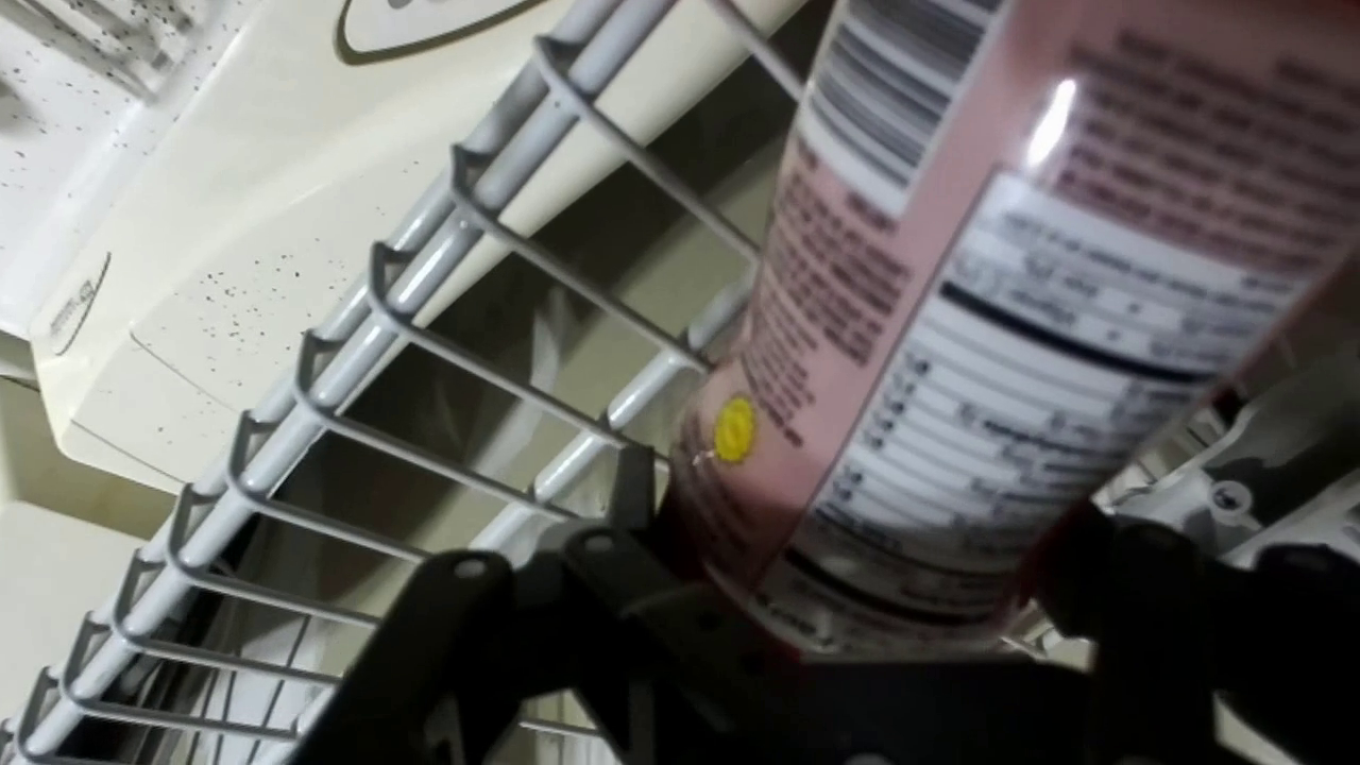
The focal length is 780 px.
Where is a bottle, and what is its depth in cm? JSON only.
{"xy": [1065, 219], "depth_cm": 8.1}
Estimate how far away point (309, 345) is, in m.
0.155
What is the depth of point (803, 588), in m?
0.119
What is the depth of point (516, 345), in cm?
81.4
